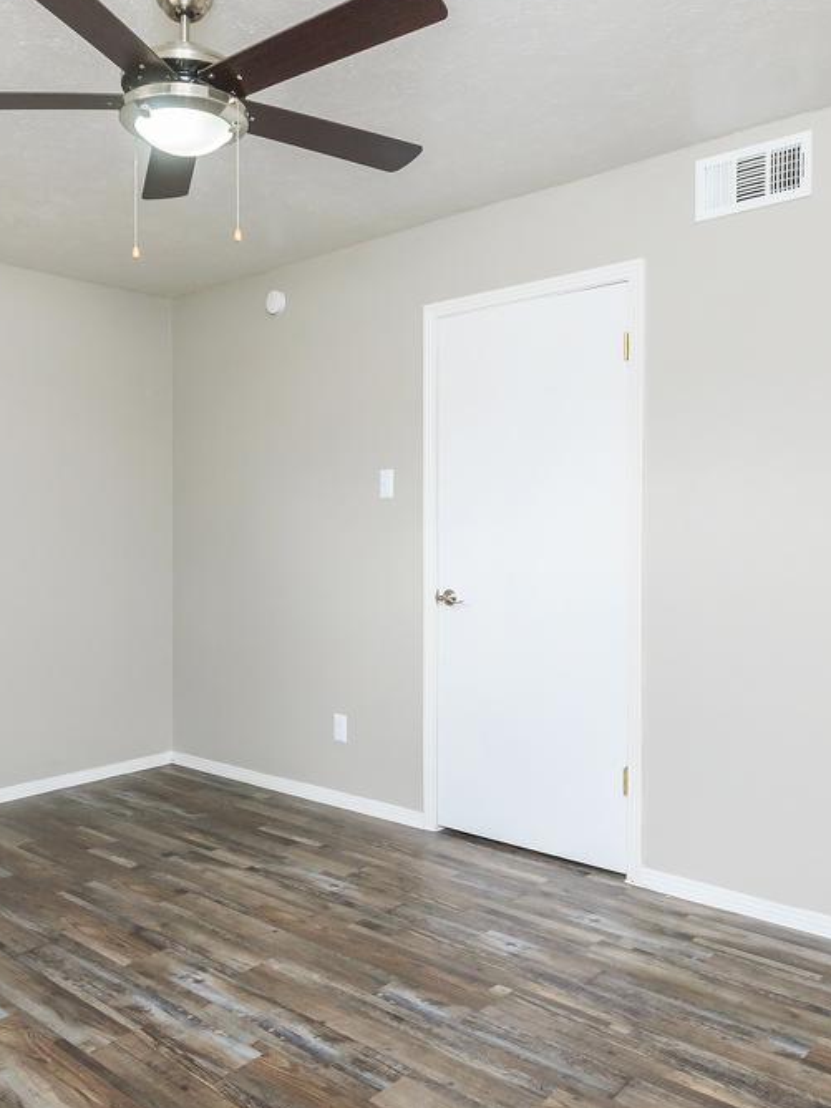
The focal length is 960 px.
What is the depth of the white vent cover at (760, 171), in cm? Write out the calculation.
Opposite edges: (694, 193), (813, 164)
True size ≈ 38.2 cm
Size in the image = √((813 − 694)² + (193 − 164)²) = 122 px
Depth = focal length × true size / size in the image = 960 × 38.2 / 122 = 300.6 cm
